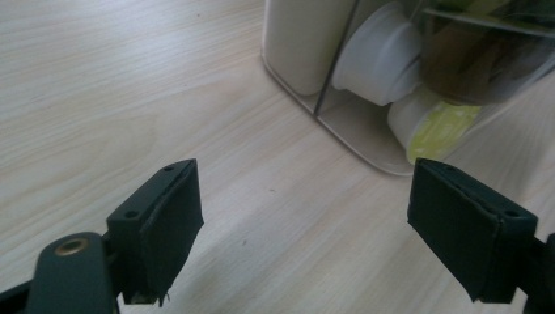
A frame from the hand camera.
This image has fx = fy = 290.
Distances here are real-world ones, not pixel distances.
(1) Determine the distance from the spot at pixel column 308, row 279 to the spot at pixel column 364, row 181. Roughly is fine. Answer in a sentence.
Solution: The distance separating the spot at pixel column 308, row 279 and the spot at pixel column 364, row 181 is roughly 7 cm.
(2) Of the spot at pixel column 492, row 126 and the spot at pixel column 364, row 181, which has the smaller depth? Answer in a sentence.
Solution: Between the spot at pixel column 492, row 126 and the spot at pixel column 364, row 181, the one more in the foreground is the spot at pixel column 364, row 181.
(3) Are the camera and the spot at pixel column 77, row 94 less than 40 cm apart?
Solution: yep
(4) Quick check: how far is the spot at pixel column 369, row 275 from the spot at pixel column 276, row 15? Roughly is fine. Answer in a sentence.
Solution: The 3D distance between the spot at pixel column 369, row 275 and the spot at pixel column 276, row 15 comes to 15 cm.
